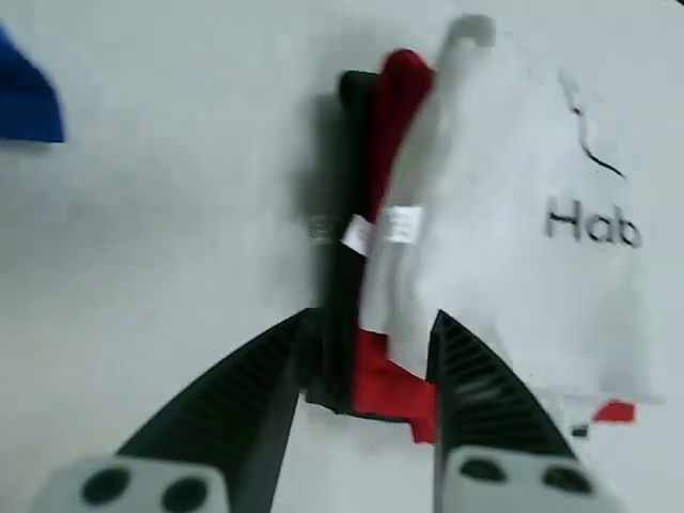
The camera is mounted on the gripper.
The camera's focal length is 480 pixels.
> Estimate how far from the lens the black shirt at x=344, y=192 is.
I'd say 22.3cm.
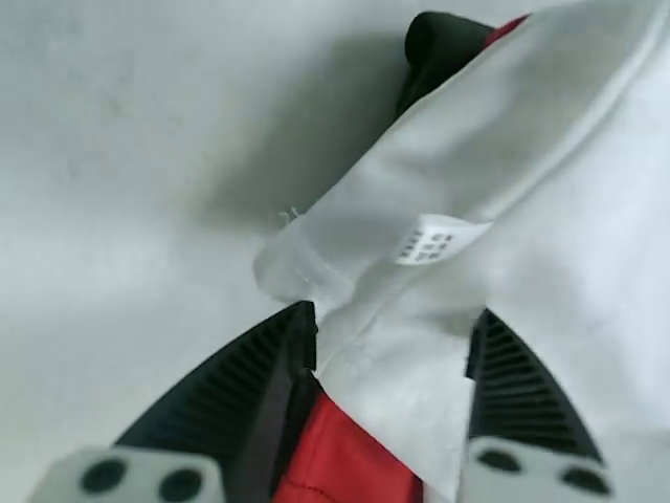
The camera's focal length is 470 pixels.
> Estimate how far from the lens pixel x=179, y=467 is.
I'd say 7.5cm.
